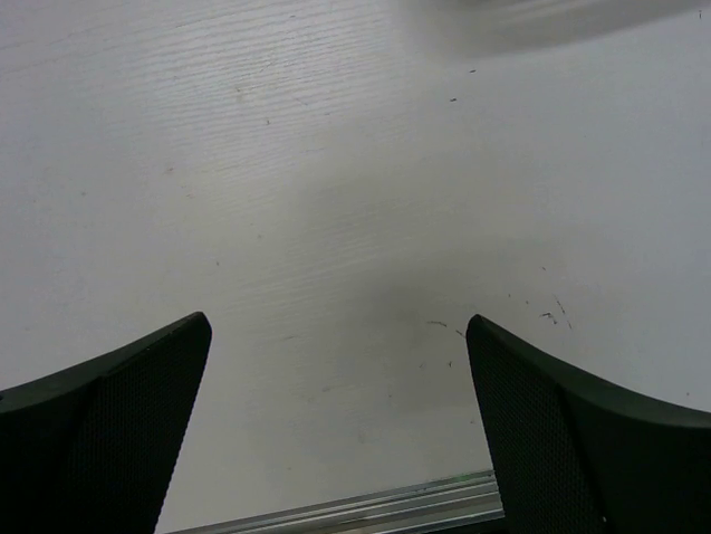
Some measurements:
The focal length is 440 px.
**Which is more close to camera, point (476, 364) or point (71, 278)?
Options: point (476, 364) | point (71, 278)**
point (476, 364)

**Taking depth into account, what's the distance between point (665, 502) and point (435, 361)?
Options: 29.1 cm | 20.2 cm**
29.1 cm

**Give me the depth of point (665, 502).
Options: 5.8 cm | 2.9 cm**
5.8 cm

**Based on this photo, what's the distance between point (564, 260) and point (449, 202)?
Options: 19.1 cm | 9.9 cm | 36.5 cm | 70.0 cm**
9.9 cm

**Work out how far point (603, 364) is from the camera's viewpoint.
Options: 20.0 cm | 34.9 cm**
34.9 cm

**distance camera point (449, 202)
Options: 16.1 cm | 31.4 cm | 61.4 cm**
31.4 cm

